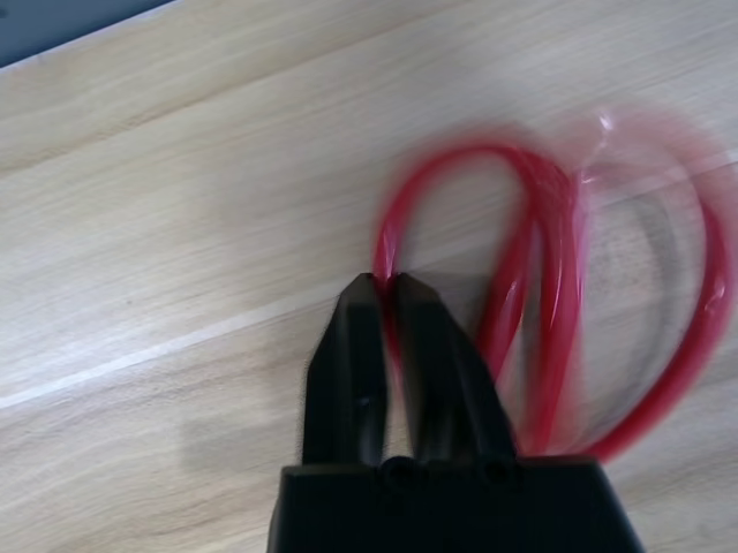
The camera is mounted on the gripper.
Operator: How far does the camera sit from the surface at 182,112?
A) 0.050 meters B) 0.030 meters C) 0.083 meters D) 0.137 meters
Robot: D
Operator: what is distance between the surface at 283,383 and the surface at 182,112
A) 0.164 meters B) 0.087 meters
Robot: B
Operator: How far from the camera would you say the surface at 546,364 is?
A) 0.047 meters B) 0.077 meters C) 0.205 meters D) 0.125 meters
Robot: D
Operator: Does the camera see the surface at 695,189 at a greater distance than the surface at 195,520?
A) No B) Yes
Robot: A
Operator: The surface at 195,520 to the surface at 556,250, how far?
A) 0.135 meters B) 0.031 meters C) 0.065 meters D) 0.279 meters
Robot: A
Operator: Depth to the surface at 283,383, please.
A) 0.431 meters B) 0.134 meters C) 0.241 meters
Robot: B
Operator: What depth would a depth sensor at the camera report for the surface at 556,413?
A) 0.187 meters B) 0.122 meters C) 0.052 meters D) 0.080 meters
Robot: B
